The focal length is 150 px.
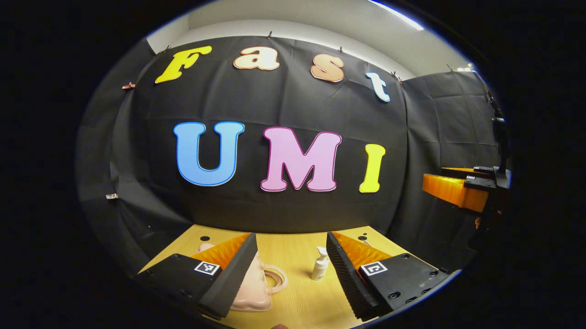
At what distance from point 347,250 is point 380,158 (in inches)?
31.37

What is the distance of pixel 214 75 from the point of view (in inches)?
20.55

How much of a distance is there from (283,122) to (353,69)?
686 mm

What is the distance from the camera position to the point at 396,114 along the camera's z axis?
2.583 ft

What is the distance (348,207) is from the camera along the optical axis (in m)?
0.746

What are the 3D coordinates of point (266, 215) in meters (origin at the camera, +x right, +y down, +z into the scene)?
(-0.144, 0.266, 0.681)

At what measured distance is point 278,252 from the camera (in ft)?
1.885

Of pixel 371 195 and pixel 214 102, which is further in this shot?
pixel 371 195

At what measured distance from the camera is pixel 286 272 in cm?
44.1

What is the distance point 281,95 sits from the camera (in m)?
0.610

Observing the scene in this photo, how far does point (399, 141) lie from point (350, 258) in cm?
98.7

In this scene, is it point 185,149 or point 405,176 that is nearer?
point 185,149

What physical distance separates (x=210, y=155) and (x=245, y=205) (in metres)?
0.308

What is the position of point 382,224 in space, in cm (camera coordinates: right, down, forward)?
(59.5, 44.8, 82.5)

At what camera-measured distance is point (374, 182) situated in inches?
29.75

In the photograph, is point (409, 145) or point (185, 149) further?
point (409, 145)

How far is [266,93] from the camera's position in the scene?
597mm

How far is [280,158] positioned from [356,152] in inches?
15.24

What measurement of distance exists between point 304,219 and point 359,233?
0.372 m

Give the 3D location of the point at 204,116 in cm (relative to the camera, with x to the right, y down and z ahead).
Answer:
(-41.2, -26.1, 54.0)

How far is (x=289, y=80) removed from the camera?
0.609 meters
